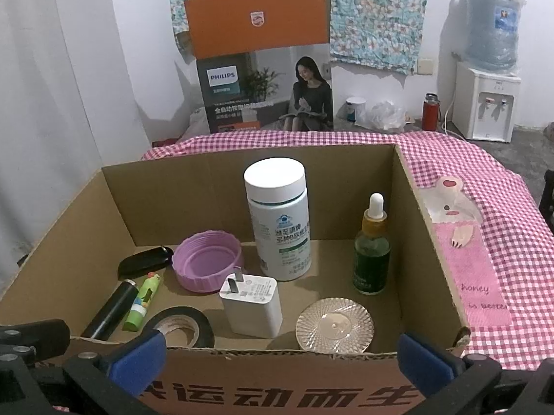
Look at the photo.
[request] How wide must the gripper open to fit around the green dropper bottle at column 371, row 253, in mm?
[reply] Roughly 31 mm
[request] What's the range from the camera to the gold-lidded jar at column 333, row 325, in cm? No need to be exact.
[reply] Roughly 28 cm
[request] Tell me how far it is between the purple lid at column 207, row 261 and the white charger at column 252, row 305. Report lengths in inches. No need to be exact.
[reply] Roughly 4 in
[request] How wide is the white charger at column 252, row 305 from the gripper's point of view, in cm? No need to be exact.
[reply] Roughly 5 cm
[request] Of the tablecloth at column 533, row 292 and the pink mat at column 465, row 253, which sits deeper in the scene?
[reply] The pink mat
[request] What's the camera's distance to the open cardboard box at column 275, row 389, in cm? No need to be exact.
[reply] Roughly 21 cm
